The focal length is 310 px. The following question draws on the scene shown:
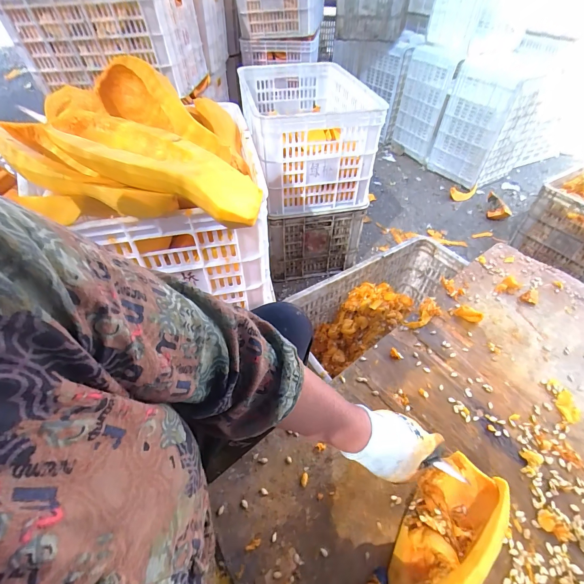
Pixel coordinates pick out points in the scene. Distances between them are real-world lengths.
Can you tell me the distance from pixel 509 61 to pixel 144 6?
1.329m

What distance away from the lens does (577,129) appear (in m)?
1.674

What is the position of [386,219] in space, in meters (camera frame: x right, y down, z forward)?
(0.432, -0.334, 1.430)

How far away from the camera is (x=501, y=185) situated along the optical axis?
1.625m

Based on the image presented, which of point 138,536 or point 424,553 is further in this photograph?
point 424,553

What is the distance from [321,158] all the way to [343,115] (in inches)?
5.05

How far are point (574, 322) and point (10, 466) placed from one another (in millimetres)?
894

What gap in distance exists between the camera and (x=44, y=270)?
156 millimetres

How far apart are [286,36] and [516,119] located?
103.5 centimetres

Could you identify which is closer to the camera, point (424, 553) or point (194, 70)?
point (424, 553)

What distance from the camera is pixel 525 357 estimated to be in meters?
0.603

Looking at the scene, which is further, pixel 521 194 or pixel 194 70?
pixel 521 194

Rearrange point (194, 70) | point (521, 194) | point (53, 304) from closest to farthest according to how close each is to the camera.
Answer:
point (53, 304) < point (194, 70) < point (521, 194)

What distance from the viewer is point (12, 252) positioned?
0.148 meters

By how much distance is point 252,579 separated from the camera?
1.310ft

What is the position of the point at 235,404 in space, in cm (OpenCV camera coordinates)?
(-5.7, 11.4, 31.6)

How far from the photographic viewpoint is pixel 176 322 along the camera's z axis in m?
0.250

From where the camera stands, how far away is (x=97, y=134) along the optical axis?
499 millimetres

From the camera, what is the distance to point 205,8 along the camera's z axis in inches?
40.89

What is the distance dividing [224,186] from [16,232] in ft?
1.024

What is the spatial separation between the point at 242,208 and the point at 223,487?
0.412 metres

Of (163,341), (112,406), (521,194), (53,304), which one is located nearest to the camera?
(53,304)

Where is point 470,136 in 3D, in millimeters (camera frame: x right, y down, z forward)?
(832, -728, 1458)
